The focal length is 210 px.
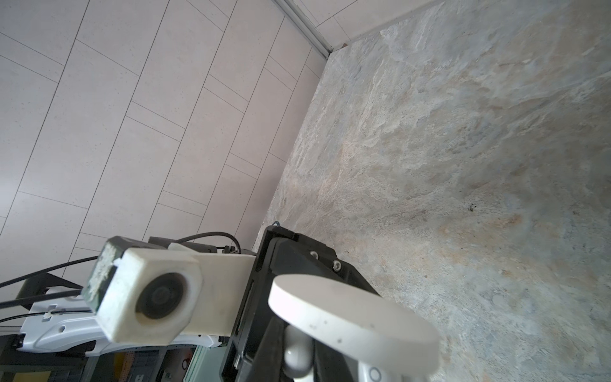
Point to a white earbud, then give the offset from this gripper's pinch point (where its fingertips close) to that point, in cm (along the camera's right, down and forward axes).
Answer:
(297,350), offset (0.2, -0.3, -1.8)

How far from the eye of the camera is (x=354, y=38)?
0.656 m

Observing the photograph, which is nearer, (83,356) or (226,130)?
(83,356)

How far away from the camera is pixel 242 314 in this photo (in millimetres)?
143

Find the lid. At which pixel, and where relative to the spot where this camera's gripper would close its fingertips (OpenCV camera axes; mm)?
(353, 317), offset (18, -21, -35)

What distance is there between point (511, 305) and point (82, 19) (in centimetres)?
88.6

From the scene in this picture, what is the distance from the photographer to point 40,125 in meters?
0.465

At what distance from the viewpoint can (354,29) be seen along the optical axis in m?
0.635

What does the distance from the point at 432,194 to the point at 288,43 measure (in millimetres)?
643

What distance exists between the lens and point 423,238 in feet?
1.106

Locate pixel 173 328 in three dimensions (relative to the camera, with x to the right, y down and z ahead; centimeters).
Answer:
(-5.4, 5.2, 9.7)

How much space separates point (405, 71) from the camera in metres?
0.458

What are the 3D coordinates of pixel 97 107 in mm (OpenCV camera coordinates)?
(-463, -220, 505)

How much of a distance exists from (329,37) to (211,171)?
564 millimetres

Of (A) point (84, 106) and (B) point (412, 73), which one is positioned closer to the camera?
(B) point (412, 73)

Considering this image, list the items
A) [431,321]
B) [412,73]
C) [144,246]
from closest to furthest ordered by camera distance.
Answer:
[144,246] → [431,321] → [412,73]

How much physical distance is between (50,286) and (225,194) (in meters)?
0.452

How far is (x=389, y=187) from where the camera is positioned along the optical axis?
40.7 cm

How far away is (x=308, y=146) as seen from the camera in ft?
2.131
